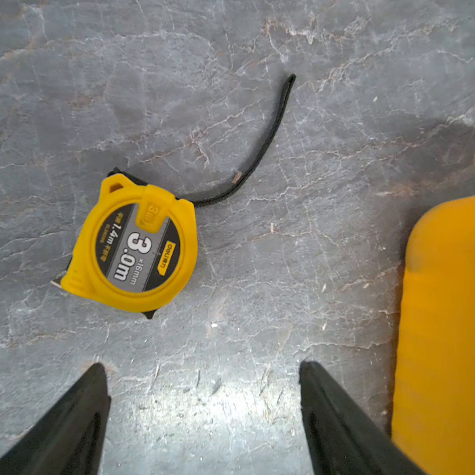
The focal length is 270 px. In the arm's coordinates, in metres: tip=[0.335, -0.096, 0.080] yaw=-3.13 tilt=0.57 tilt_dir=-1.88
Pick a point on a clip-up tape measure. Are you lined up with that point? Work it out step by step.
Clip-up tape measure: pixel (135, 251)
Spot straight below the gripper: (178, 326)
Offset right in the picture ≈ -0.024 m
Offset up in the picture ≈ 0.043 m
Picture right, in the arm's axes = (cos(yaw), sin(yaw)) = (cos(-3.13), sin(-3.13)) = (-1.000, -0.012)
Picture up, in the arm's axes = (-sin(yaw), cos(yaw)) = (0.012, -1.000)
Move = offset right × picture right + offset up × picture up = -0.024 × (-1.000, -0.012) + 0.043 × (0.012, -1.000) = (0.025, -0.043) m
Goal = tip + move = (0.335, -0.096) + (0.025, -0.043) = (0.360, -0.139) m
Length of the move = √(0.025² + (-0.043)²) = 0.050 m
Lined up (within 0.02 m)? 0.050 ≥ 0.02, so no
